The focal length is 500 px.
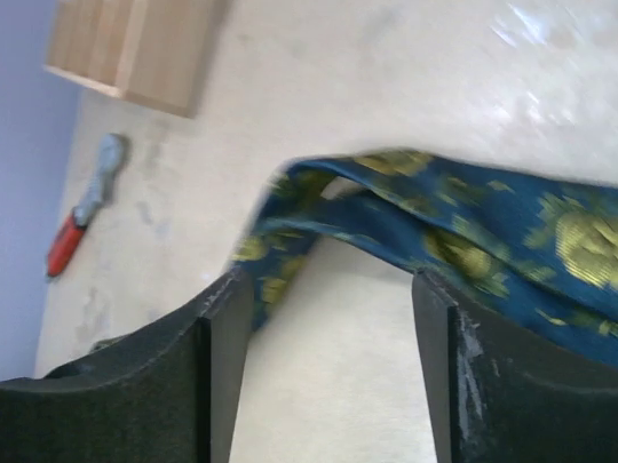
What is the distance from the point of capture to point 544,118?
0.165 metres

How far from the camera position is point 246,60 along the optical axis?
1.078 feet

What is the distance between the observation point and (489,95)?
18.3cm

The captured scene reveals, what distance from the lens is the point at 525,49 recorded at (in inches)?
6.83

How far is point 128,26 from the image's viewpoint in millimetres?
407

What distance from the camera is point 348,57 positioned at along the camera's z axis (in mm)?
249

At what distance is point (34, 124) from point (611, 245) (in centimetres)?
70.0

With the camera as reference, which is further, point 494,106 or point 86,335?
point 86,335

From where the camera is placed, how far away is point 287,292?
0.861 ft

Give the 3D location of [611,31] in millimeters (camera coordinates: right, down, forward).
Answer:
(96, -64, 151)

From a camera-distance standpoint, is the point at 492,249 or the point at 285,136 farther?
the point at 285,136

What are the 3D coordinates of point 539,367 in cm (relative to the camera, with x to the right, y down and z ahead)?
(3.5, 2.1, 7.3)

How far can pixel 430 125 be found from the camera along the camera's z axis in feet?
0.667

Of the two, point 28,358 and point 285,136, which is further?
point 28,358

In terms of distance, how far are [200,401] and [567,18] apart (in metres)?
0.165

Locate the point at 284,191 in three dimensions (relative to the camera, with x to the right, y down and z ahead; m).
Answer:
(-0.010, -0.017, 0.215)

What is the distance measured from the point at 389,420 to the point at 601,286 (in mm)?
104

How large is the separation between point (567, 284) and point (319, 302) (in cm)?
12.7

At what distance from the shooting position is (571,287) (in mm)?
139

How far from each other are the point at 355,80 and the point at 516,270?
0.133m

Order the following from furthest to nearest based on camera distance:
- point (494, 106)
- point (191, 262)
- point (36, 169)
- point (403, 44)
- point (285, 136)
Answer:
1. point (36, 169)
2. point (191, 262)
3. point (285, 136)
4. point (403, 44)
5. point (494, 106)

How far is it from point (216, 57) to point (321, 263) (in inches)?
7.78

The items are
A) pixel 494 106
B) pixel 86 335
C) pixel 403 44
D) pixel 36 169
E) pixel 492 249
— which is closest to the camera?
pixel 492 249
